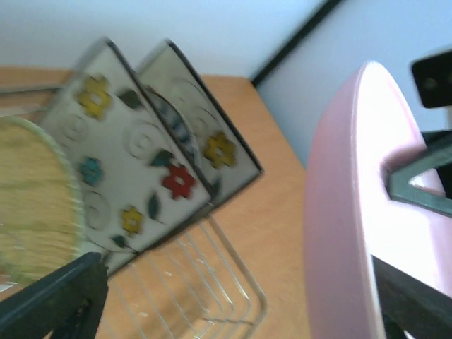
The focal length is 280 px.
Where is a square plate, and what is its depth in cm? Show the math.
Pixel: (143, 187)
Opposite edges: (60, 91), (162, 242)
Span in pixels = sqrt((162 - 60)^2 + (242 - 91)^2) = 182 px
Real span ≈ 21.5 cm
Distance from the camera = focal length * real span / span in pixels = 280 * 21.5 / 182 = 33.1 cm
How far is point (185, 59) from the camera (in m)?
0.349
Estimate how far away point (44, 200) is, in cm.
27.0
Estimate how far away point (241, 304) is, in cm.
48.7
